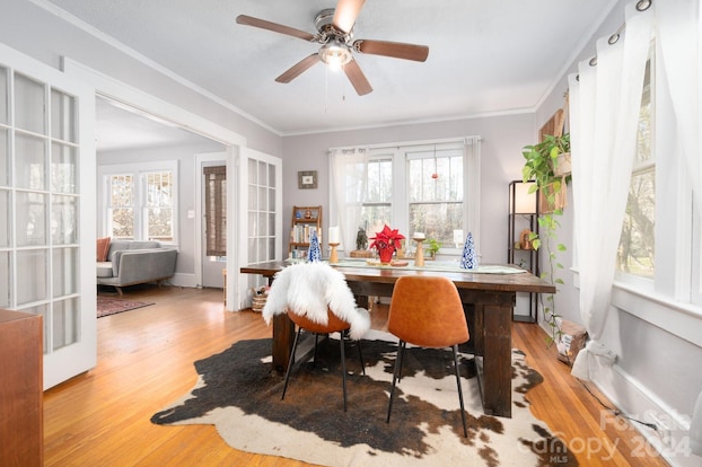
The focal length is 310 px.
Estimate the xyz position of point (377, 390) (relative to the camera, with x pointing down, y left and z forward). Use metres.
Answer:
(1.06, -0.18, 2.05)

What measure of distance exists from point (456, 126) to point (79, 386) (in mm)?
4594

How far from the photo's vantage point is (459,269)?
2246 mm

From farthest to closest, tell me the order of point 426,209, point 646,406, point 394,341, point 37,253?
point 426,209 → point 394,341 → point 37,253 → point 646,406

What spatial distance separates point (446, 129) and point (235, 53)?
2747 mm

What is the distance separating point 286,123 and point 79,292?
326 centimetres

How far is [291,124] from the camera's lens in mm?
4629

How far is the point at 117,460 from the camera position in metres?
1.44

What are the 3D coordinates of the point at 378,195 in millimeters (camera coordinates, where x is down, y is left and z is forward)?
(-561, -416, 4589)

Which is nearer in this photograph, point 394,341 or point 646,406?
point 646,406

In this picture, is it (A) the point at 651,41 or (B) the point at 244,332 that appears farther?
(B) the point at 244,332

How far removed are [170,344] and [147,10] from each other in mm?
2703

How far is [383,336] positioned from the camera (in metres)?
3.15

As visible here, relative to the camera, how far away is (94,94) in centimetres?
236

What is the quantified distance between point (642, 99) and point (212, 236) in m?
5.64

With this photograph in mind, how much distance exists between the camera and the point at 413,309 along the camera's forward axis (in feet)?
5.41

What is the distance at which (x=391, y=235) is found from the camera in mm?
2390

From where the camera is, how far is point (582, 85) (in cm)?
216

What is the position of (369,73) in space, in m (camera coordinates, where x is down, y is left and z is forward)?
(-1.57, -0.19, 3.05)

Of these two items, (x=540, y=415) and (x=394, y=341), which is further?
(x=394, y=341)

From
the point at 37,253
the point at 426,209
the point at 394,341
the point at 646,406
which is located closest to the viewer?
the point at 646,406

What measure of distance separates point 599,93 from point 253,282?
4.18 meters

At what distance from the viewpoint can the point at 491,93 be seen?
3444mm
